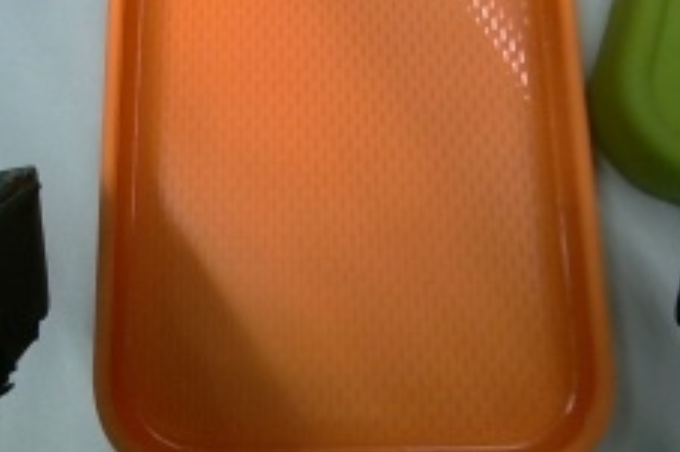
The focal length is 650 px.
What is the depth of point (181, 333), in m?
0.104
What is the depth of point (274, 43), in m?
0.114
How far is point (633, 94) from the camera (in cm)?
9.9
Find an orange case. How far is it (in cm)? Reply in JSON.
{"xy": [351, 291], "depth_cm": 10.3}
